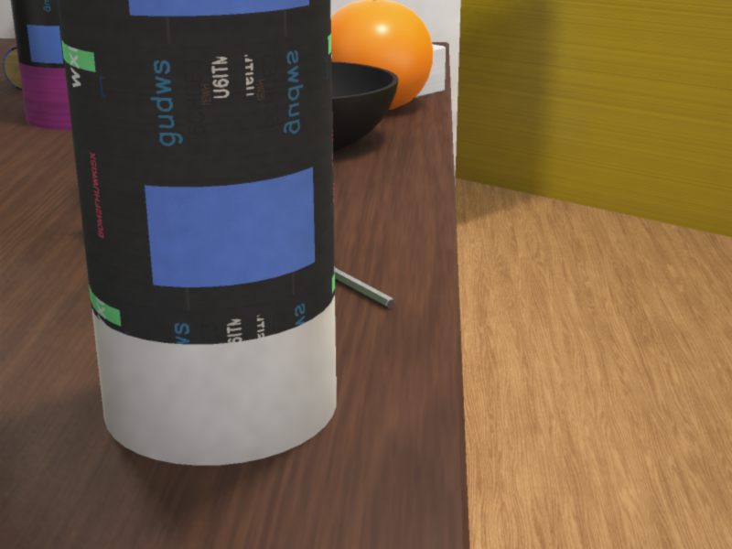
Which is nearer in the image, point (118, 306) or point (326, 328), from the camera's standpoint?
point (118, 306)

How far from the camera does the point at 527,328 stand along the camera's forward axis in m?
2.541

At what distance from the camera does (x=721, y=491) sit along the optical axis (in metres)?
1.901

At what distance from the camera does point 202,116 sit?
0.274 meters

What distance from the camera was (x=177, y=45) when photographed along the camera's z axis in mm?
267

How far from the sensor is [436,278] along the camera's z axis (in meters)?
0.447

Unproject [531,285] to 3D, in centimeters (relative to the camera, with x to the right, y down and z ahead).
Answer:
(43.6, 2.8, 278.7)

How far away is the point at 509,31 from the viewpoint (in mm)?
3368

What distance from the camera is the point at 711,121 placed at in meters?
3.049

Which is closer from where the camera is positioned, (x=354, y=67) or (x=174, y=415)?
(x=174, y=415)

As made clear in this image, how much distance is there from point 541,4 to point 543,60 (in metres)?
0.174

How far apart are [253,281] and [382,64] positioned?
412 mm

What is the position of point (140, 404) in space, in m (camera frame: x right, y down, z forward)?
(-0.067, 0.039, 0.312)

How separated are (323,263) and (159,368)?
0.057m

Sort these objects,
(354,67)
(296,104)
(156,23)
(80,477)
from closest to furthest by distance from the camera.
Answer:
(156,23) < (296,104) < (80,477) < (354,67)

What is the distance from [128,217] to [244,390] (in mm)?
60

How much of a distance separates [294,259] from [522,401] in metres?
1.959

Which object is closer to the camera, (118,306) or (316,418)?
(118,306)

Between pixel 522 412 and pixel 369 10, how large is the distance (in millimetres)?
1581

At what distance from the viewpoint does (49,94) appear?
67.1cm

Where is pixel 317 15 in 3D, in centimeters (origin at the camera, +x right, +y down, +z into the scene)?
(-1.3, -7.0, 28.6)

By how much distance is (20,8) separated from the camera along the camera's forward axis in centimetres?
65.9

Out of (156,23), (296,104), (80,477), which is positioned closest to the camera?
(156,23)
